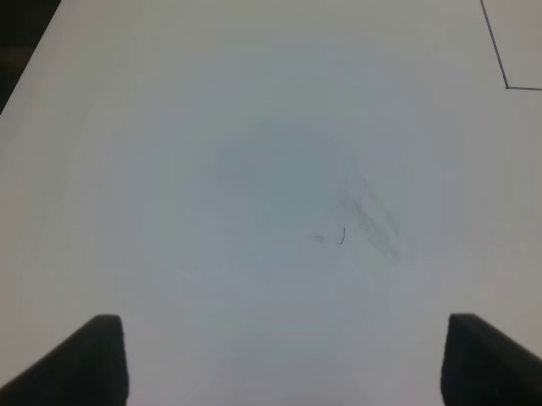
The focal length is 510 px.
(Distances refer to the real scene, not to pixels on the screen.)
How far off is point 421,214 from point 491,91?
0.526 ft

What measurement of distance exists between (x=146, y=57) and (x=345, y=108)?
0.673ft

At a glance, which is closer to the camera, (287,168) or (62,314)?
(62,314)

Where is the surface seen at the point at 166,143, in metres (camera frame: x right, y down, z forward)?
(-0.091, -0.050, 0.451)

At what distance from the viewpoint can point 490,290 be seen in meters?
0.370

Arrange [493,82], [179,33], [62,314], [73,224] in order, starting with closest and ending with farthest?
1. [62,314]
2. [73,224]
3. [493,82]
4. [179,33]

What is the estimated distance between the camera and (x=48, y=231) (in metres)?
0.401

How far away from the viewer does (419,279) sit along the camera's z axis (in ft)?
1.230

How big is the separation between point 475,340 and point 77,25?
54.5cm

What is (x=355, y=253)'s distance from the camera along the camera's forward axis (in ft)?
1.272

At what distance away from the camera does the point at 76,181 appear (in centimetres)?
42.8

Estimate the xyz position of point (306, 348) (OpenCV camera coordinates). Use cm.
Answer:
(2.4, 10.0, 34.8)

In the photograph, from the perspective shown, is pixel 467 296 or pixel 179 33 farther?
pixel 179 33

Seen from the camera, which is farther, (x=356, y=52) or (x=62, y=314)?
(x=356, y=52)

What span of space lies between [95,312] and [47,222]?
9.1 centimetres

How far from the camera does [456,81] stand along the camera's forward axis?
19.30 inches

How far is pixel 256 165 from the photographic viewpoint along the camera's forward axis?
0.436 meters

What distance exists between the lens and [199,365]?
13.45 inches

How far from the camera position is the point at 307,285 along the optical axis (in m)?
0.373

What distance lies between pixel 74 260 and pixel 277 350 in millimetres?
166

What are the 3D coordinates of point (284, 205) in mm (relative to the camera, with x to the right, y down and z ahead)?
(11, 4, 413)

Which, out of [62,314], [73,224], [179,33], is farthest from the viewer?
[179,33]

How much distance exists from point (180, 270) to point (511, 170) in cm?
28.0
